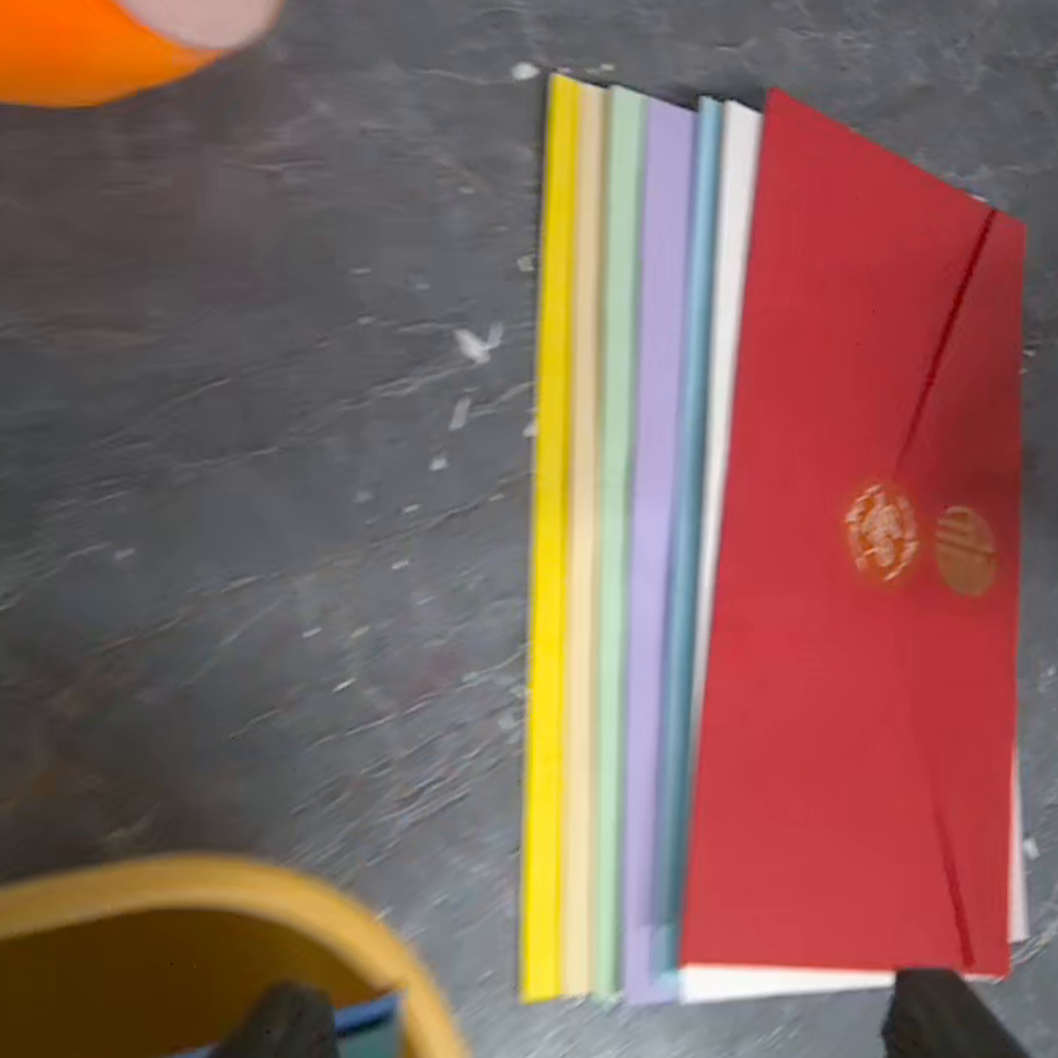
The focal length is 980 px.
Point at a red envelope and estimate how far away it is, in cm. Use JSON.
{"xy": [853, 864], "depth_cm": 27.0}
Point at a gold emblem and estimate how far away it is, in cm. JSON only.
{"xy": [882, 518], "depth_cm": 29.4}
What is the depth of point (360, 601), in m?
0.226
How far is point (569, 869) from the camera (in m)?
0.238
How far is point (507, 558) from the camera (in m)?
0.244
